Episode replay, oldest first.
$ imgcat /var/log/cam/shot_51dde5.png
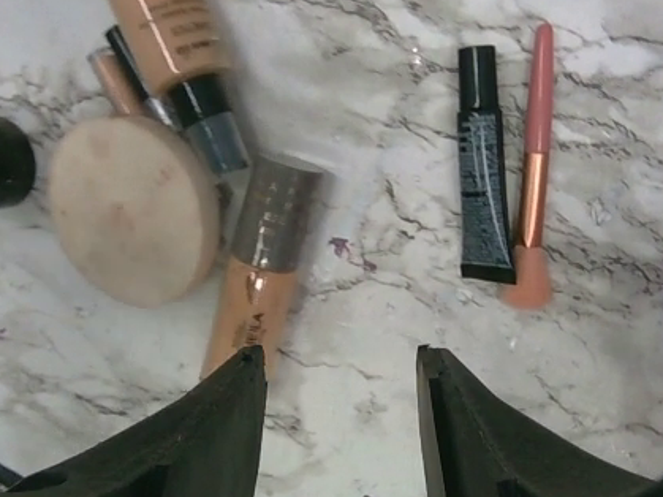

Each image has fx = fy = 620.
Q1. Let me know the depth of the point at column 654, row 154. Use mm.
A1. 252

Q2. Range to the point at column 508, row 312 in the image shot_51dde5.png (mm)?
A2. 279

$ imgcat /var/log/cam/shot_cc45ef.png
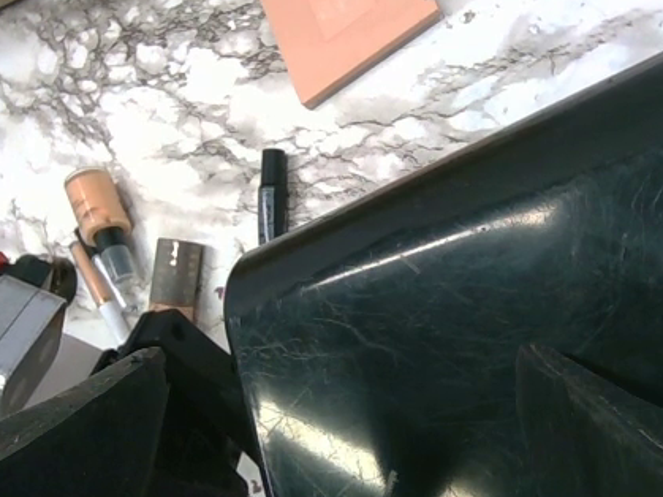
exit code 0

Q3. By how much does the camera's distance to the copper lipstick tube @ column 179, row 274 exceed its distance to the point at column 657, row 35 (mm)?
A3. 126

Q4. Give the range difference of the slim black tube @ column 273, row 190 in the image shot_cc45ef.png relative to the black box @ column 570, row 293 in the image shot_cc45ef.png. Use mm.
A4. 267

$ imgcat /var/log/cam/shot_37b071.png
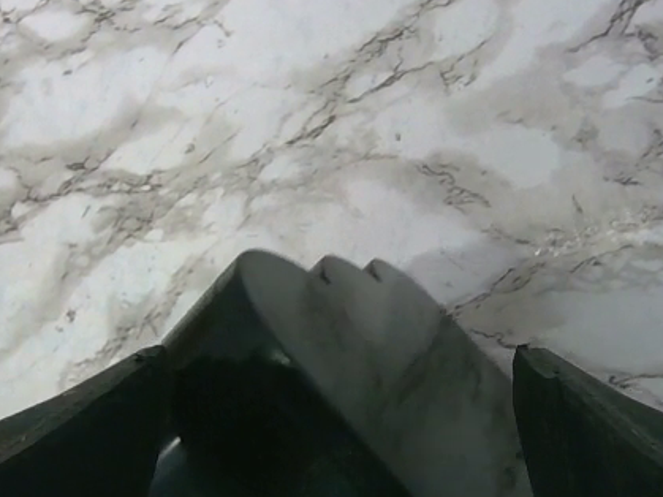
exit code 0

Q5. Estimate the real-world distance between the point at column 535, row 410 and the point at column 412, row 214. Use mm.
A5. 199

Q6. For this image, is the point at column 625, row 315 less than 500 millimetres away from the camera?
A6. Yes

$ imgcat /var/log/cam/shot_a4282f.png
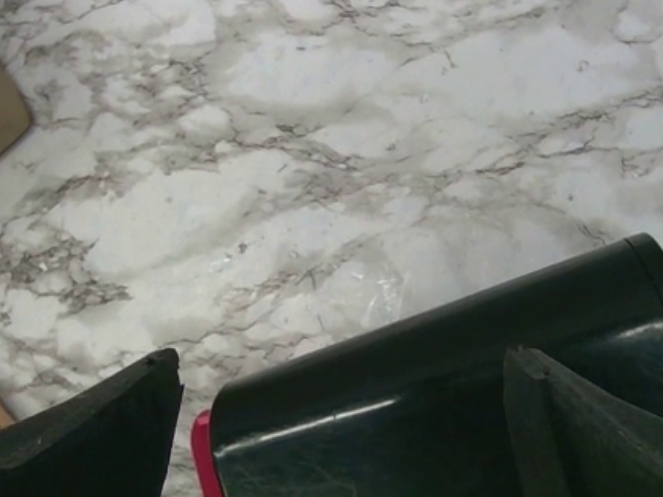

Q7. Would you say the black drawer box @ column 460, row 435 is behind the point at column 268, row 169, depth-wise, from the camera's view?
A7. No

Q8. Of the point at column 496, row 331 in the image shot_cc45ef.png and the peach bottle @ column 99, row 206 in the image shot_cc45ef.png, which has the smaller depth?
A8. point at column 496, row 331 in the image shot_cc45ef.png

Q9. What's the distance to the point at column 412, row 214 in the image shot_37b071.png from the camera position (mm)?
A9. 320

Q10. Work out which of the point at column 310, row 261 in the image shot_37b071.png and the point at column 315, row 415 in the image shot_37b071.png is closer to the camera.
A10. point at column 315, row 415 in the image shot_37b071.png

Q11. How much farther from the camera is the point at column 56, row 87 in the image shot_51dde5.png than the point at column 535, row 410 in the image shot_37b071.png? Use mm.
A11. 178

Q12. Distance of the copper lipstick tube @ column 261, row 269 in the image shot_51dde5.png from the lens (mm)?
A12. 270

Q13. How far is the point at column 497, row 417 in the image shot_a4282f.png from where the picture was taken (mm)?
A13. 211

